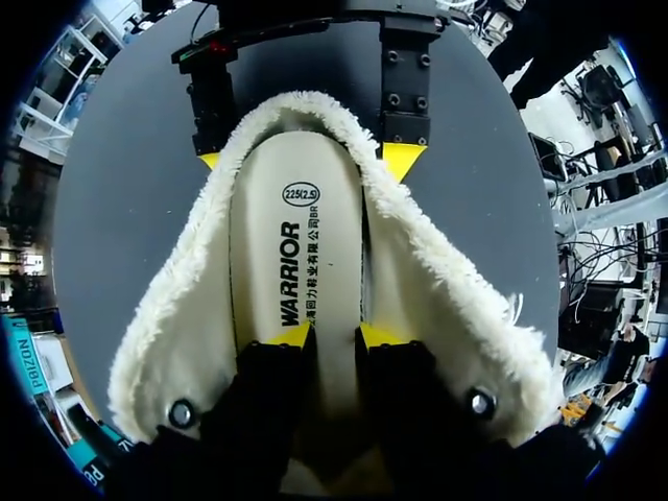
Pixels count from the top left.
**Question:** Tell me if the spot at (355, 251) is farther away than the spot at (374, 80).
A. Yes
B. No
**Answer:** B.

**Question:** How far is the spot at (267, 132) from where the picture was taken?
A. 46 mm
B. 88 mm
C. 168 mm
**Answer:** B.

**Question:** camera distance: the spot at (269, 157) less than the spot at (179, 192)?
A. Yes
B. No
**Answer:** A.

**Question:** Could you estimate how far the spot at (401, 142) is from the camera?
A. 84 mm
B. 30 mm
C. 50 mm
D. 18 mm
**Answer:** A.

